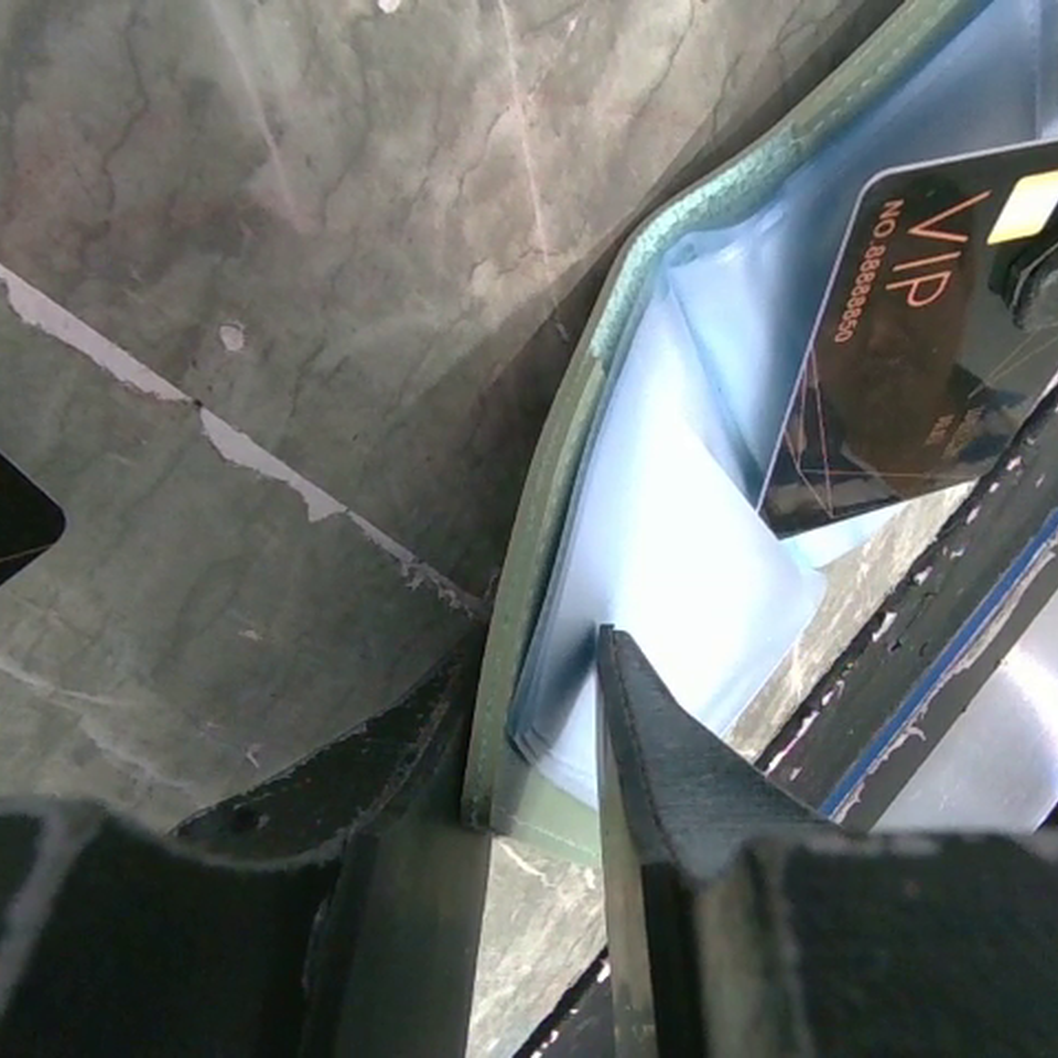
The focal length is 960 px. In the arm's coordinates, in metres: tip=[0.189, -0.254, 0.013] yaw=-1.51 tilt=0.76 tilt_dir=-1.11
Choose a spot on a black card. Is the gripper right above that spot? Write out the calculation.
Black card: at (929, 375)
Where the gripper would land: (547, 646)
Gap right in the picture: about 0.062 m
Gap up in the picture: about 0.035 m
Picture right, in the arm's axes = (cos(yaw), sin(yaw)) = (cos(-1.51), sin(-1.51)) = (0.061, -0.998)
Picture up, in the arm's axes = (-sin(yaw), cos(yaw)) = (0.998, 0.061)
Move = gap right * picture right + gap up * picture up = 0.062 * (0.061, -0.998) + 0.035 * (0.998, 0.061) = (0.039, -0.060) m
Goal = tip + move = (0.189, -0.254) + (0.039, -0.060) = (0.228, -0.314) m
Distance to move = sqrt(0.039^2 + (-0.060)^2) = 0.072 m
Lined up (within 0.02 m)? 0.072 >= 0.02, so no
